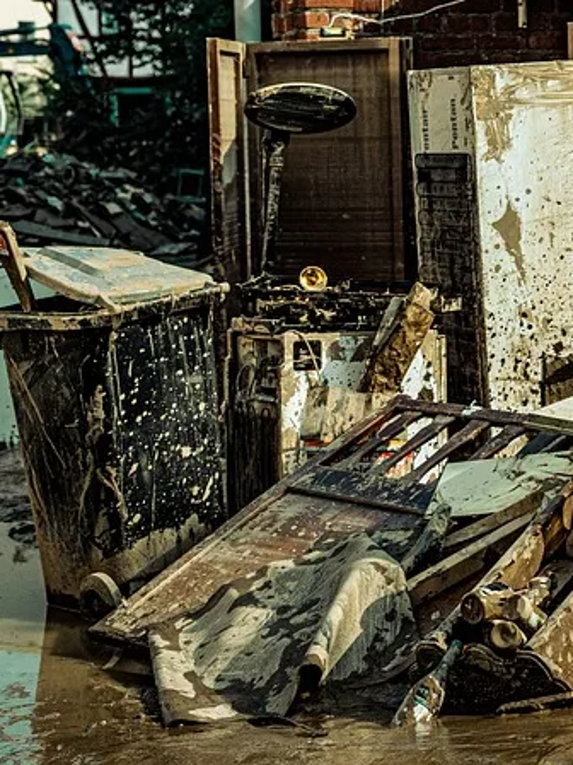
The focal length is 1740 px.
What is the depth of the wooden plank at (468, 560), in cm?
560.5
